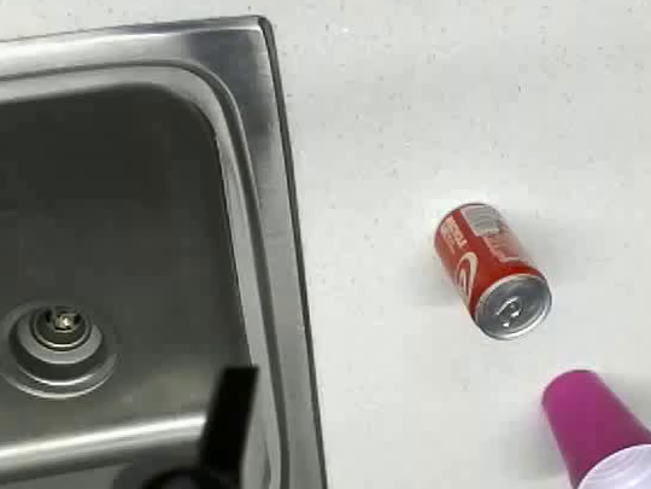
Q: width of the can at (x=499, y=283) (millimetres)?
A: 53
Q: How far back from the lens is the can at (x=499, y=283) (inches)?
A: 23.3
